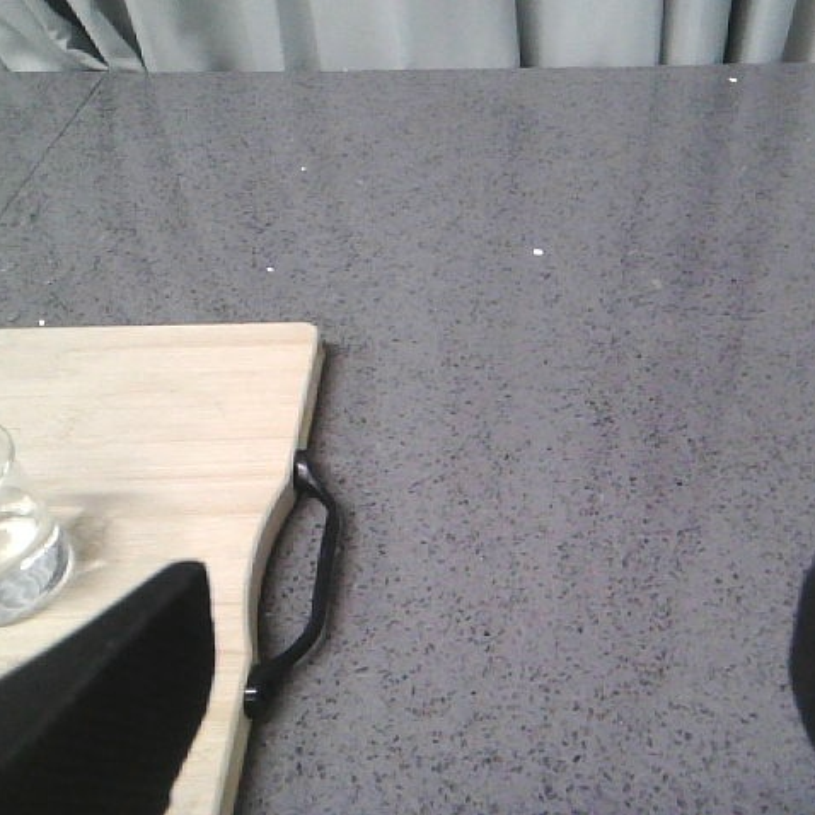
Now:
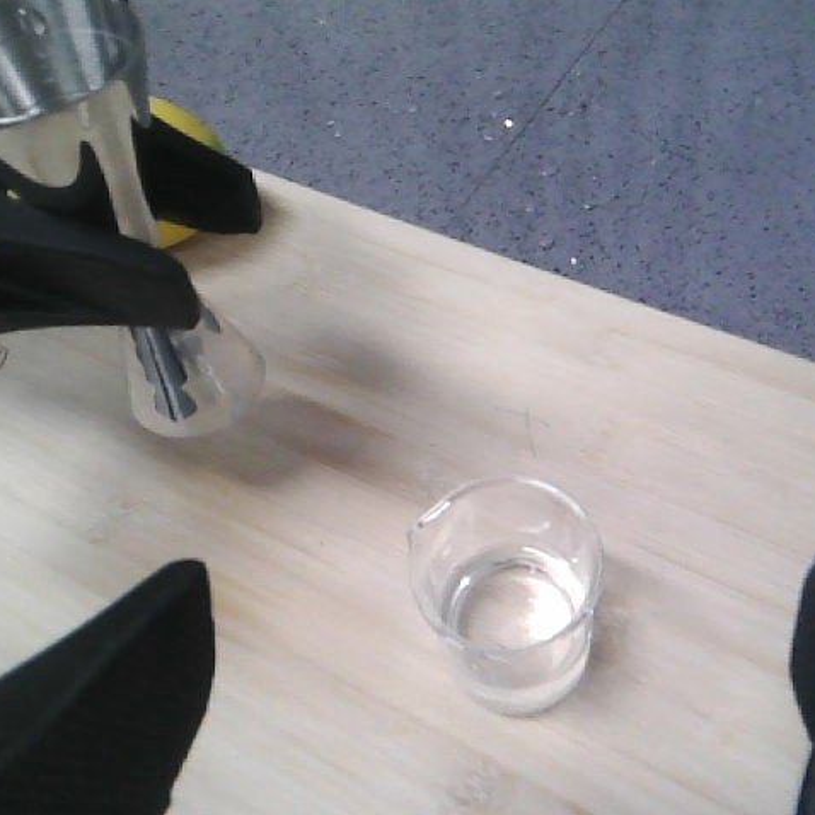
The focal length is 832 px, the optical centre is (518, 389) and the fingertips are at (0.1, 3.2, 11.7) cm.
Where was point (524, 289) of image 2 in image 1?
out of view
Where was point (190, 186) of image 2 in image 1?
out of view
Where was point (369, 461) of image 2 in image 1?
out of view
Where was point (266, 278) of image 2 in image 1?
out of view
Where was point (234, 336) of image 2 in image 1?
out of view
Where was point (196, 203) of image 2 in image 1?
out of view
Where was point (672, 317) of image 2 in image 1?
[117, 328]
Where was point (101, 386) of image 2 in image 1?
out of view
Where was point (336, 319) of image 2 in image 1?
out of view
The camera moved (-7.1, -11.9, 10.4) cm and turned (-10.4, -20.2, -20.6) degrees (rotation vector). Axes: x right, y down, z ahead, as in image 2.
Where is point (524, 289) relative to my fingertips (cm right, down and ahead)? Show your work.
In image 1: out of view, so can't triangulate
Depth ≈ 34.1 cm
Right of the camera = (x - centre x) · depth / focal length = (524 - 518) · 34.1 / 832 = 0.2 cm
Down from the camera = (y - centre y) · depth / focal length = (289 - 389) · 34.1 / 832 = -4.1 cm
From the fingertips = (right, down, depth) - fingertips = (0.2, -4.1, 34.1) - (0.1, 3.2, 11.7) = (0.1, -7.3, 22.4) cm
Between the fingers? no
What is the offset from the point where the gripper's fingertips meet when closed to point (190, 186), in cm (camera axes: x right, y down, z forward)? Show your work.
In image 1: out of view, so can't triangulate
Depth ≈ 21.3 cm
Right of the camera = (x - centre x) · depth / focal length = (190 - 518) · 21.3 / 832 = -8.4 cm
Down from the camera = (y - centre y) · depth / focal length = (186 - 389) · 21.3 / 832 = -5.2 cm
From the fingertips = (right, down, depth) - fingertips = (-8.4, -5.2, 21.3) - (0.1, 3.2, 11.7) = (-8.5, -8.4, 9.6) cm
Between the fingers? no
